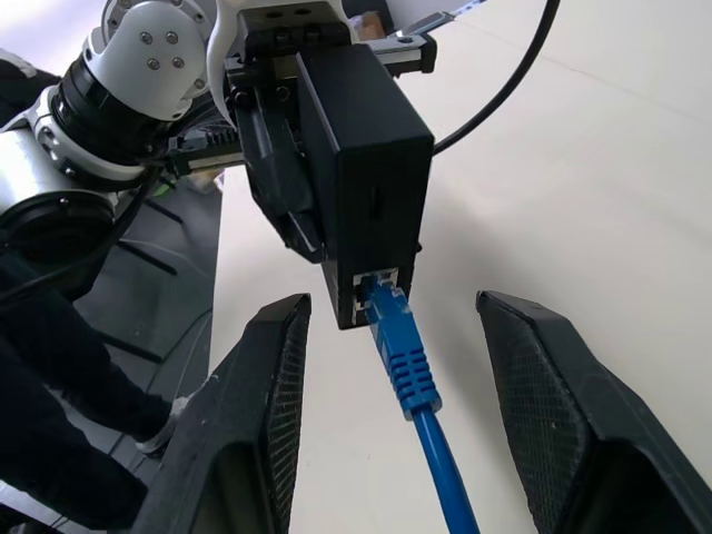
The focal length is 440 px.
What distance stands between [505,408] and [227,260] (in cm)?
37.6

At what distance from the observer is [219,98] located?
15.2 cm

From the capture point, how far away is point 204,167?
0.633 ft

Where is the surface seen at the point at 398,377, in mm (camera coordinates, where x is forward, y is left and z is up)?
(97, -11, -25)

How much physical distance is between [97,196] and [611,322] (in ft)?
0.94

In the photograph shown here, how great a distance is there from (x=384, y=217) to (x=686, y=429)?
17.4cm

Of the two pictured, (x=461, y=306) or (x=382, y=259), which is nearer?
(x=382, y=259)

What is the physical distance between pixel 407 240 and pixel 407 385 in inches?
1.45

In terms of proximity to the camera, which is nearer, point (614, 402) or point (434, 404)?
point (614, 402)

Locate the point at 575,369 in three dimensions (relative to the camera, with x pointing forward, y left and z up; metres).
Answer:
(0.065, -0.034, -0.015)

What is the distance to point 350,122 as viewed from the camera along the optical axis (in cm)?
9.7

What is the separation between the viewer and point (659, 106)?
0.33 m

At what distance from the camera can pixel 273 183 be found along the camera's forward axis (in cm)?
11.9

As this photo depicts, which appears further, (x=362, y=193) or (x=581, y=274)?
(x=581, y=274)

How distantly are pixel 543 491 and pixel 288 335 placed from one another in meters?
0.05

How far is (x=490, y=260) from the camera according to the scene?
0.942 feet

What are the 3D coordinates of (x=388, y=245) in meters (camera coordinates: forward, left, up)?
(0.112, -0.010, 0.005)

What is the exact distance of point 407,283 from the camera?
12.4 centimetres

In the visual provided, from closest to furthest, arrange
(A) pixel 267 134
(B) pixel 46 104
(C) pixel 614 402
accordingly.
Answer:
(C) pixel 614 402 → (A) pixel 267 134 → (B) pixel 46 104

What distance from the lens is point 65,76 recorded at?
8.55 inches

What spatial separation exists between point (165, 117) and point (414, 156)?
0.17m

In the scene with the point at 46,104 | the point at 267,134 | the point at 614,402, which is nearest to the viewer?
the point at 614,402

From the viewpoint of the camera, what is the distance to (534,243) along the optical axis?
28.3 centimetres
